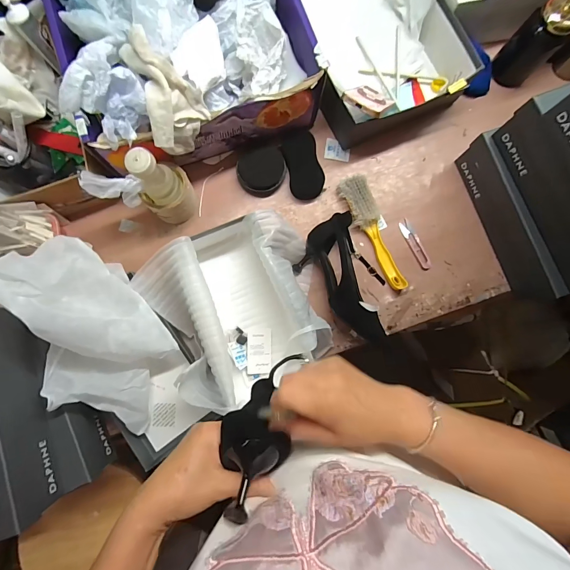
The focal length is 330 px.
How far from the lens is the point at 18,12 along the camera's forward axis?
505mm

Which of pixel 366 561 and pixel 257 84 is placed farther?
pixel 257 84

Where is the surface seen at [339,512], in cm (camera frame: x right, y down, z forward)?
(3.9, 16.5, 24.7)

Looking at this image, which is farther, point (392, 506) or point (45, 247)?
point (45, 247)

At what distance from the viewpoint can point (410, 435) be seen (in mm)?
316

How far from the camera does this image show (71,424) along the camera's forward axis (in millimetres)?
507

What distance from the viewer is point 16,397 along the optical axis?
452 mm

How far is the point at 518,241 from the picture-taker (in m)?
0.59

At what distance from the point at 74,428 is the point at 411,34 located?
0.91 meters

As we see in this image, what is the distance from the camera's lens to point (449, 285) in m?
0.63

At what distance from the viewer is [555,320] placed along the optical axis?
3.290 feet

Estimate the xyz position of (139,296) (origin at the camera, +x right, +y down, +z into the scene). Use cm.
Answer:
(-24.6, 1.9, 54.5)

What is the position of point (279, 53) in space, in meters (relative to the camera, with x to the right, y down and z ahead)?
(-0.010, -0.373, 0.523)

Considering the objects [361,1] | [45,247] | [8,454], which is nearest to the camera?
[8,454]

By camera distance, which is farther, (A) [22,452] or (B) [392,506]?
(A) [22,452]

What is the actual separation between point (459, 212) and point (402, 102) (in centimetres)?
24.3

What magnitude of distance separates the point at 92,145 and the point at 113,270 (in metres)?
0.20

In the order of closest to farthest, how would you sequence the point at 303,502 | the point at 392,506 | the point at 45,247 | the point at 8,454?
the point at 392,506, the point at 303,502, the point at 8,454, the point at 45,247

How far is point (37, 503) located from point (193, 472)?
303mm

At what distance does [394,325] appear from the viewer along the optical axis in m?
0.63

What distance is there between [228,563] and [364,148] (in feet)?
2.16

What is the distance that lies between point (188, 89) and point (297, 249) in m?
0.31

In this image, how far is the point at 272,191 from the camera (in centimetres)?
64.6
